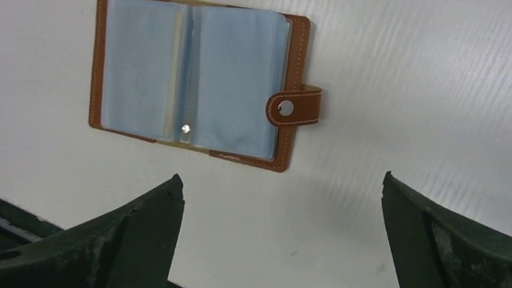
I'm about to grab the card holder at pixel [200, 76]. How wide is it? A rough figure will do.
Answer: Approximately 0.10 m.
How far away does the card holder at pixel [200, 76] sit from the point where this was shot? A rough figure will do.
Answer: Approximately 0.24 m.
